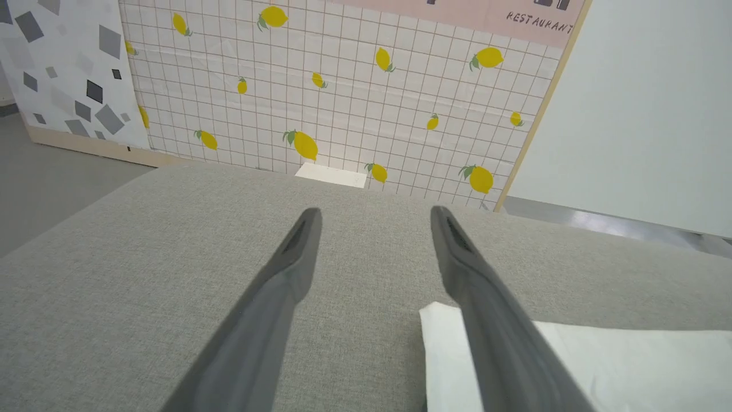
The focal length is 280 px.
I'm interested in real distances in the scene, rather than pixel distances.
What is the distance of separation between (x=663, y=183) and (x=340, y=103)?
1.284 metres

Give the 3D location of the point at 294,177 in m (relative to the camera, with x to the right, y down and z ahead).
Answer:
(-0.112, -0.030, 0.455)

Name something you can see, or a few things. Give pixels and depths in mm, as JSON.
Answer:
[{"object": "lemon-patterned wall", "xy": [343, 102], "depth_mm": 863}]

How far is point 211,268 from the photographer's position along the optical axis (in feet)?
0.862

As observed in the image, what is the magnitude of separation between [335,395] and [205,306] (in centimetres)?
12.6

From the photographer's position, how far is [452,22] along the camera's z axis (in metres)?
0.728

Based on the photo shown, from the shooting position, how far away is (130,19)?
31.38 inches

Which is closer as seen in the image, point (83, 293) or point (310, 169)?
point (83, 293)

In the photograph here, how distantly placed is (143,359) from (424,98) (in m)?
0.828

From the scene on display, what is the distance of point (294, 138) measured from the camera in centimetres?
94.2

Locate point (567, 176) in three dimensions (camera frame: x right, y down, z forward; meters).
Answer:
(0.796, -0.074, 1.086)

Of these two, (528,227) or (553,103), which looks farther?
(553,103)

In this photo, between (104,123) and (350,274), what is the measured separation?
3.998 feet

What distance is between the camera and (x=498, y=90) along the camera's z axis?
79.5cm

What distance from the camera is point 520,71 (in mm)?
764

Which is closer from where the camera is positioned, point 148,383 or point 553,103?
point 148,383

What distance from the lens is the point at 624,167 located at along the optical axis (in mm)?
1041

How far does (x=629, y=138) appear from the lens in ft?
3.234
